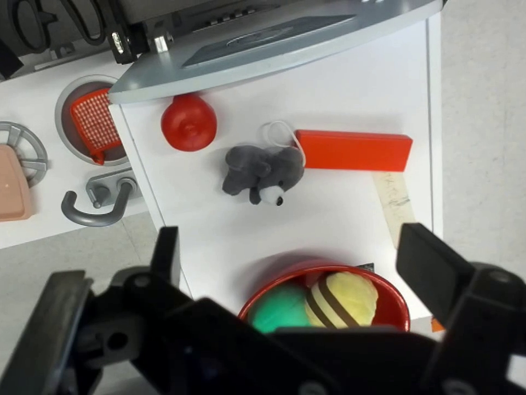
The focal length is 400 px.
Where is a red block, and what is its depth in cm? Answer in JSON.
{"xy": [356, 151], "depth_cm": 32.5}
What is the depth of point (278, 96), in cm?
31.7
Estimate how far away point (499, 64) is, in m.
1.138
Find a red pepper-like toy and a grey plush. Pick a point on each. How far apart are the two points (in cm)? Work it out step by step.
Red pepper-like toy: pixel (190, 123), depth ≈ 27.9 cm
Grey plush: pixel (262, 169), depth ≈ 30.3 cm
Gap across the image ≈ 6.1 cm
Depth gap = 30.3 − 27.9 = 2.4 cm
Distance = √(gap across the image² + depth gap²) = √(6.1² + 2.4²) = 6.6 cm
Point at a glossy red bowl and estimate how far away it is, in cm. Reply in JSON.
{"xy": [390, 306], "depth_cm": 36.3}
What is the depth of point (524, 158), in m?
1.272
